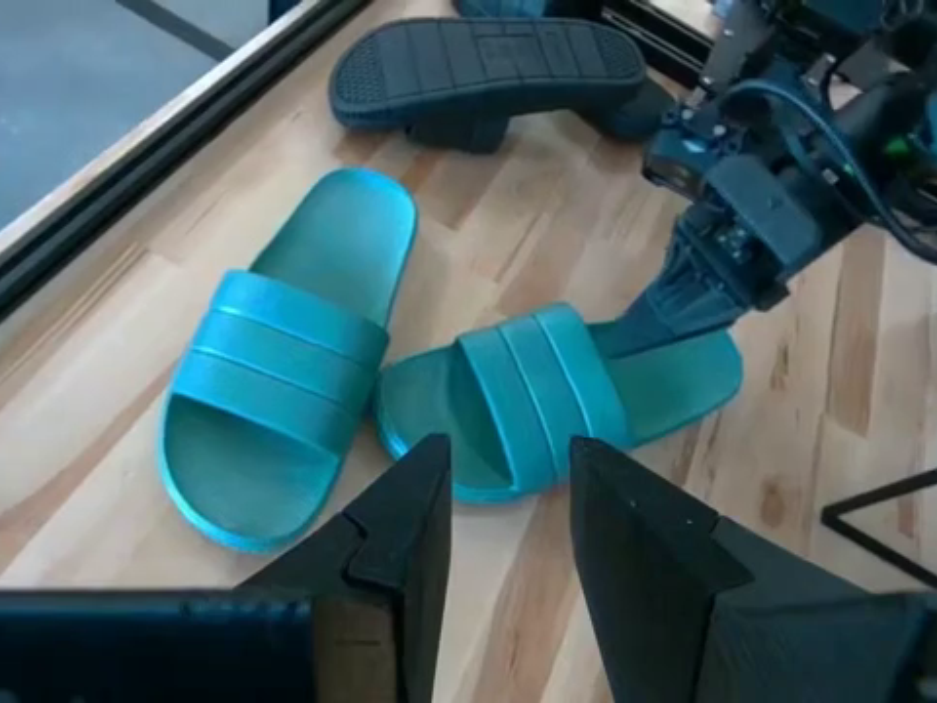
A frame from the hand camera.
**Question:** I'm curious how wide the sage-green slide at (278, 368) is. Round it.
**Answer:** Around 10 cm across.

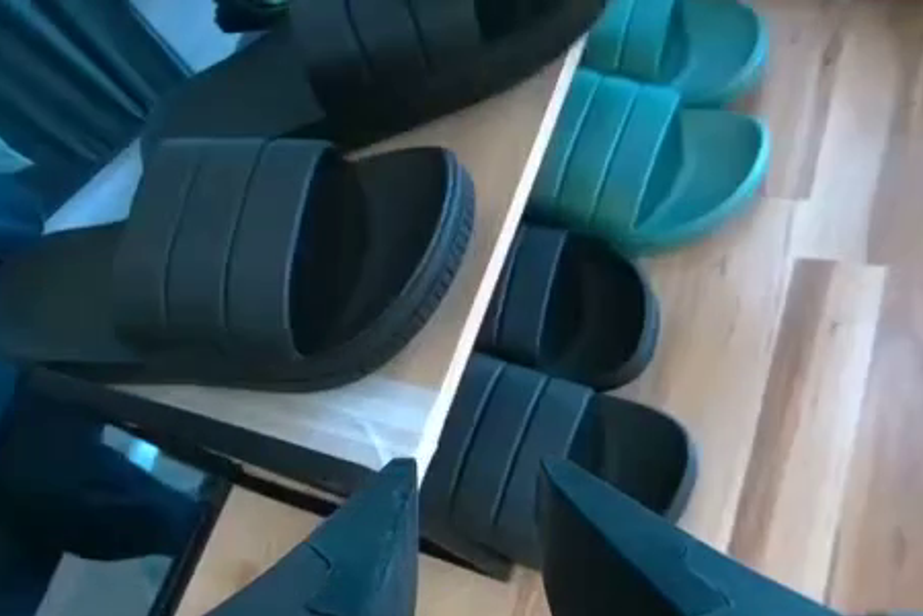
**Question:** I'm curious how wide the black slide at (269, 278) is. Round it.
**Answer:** Around 10 cm across.

